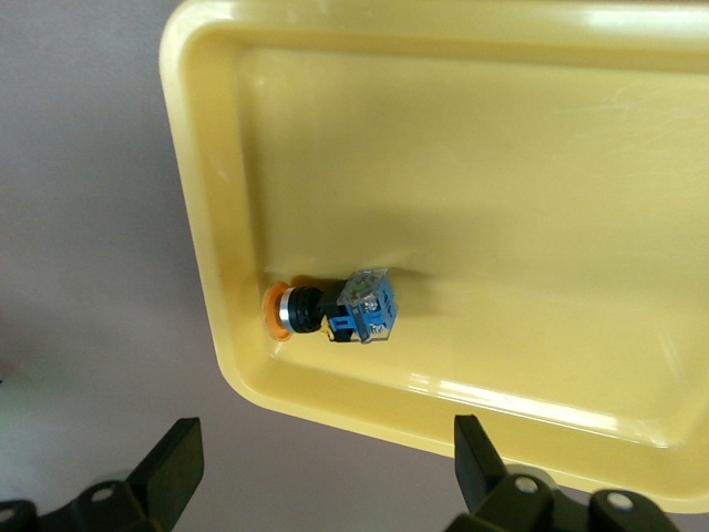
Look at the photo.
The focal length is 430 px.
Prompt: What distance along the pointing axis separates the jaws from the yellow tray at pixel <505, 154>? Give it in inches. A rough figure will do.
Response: About 2 in

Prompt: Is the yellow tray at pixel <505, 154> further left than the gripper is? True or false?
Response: False

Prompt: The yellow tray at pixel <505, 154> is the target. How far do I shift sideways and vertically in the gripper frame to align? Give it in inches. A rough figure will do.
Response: Right by 3 in and up by 4 in

